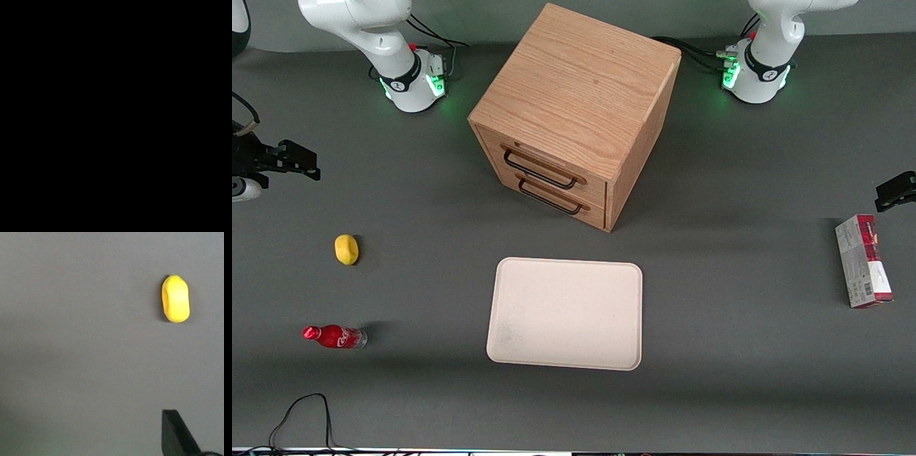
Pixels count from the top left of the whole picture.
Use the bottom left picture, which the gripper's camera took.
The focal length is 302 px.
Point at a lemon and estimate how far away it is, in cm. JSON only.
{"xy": [176, 299], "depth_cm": 51.8}
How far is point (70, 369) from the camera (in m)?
0.603
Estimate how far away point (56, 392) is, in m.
0.616
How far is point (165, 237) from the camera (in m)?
0.538
